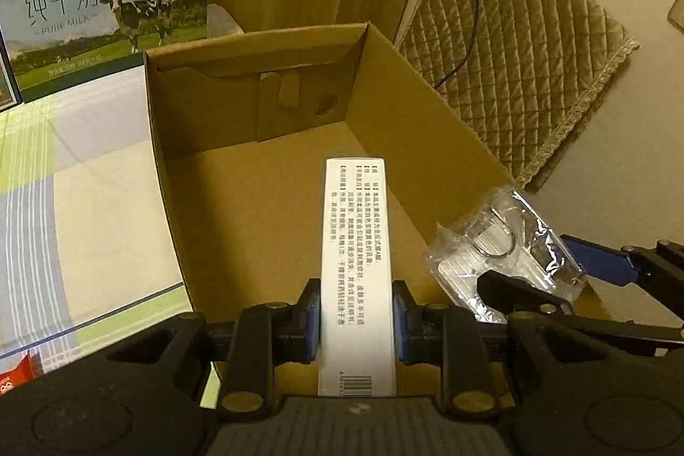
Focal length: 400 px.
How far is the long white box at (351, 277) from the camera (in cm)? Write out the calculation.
Physical span ≈ 2.5 cm
Opposite edges: (321, 277), (390, 277)
Span in the image = 390 - 321 = 69 px
Distance from the camera = focal length * physical span / span in the image = 400 * 2.5 / 69 = 14.5 cm
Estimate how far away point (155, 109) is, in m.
0.312
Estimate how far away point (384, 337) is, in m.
0.125
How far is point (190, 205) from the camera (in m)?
0.339
